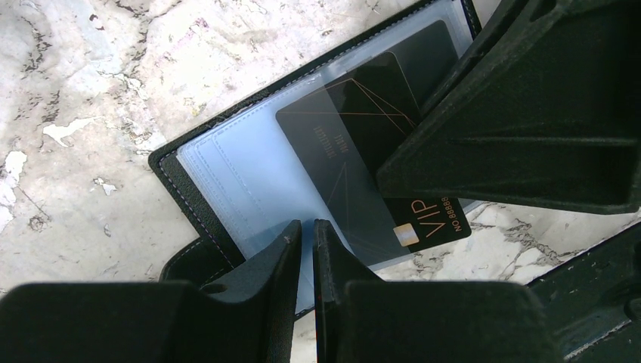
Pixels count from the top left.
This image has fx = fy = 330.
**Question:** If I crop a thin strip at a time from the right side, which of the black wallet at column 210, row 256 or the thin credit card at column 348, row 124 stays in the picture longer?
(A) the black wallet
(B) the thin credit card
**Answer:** A

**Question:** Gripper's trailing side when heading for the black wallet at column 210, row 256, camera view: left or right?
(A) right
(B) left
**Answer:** A

